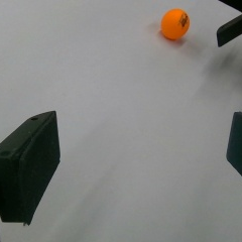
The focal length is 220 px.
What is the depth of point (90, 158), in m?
0.19
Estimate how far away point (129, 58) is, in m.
0.28
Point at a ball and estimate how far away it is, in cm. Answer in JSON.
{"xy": [175, 22], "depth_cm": 29.4}
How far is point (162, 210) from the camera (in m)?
0.18
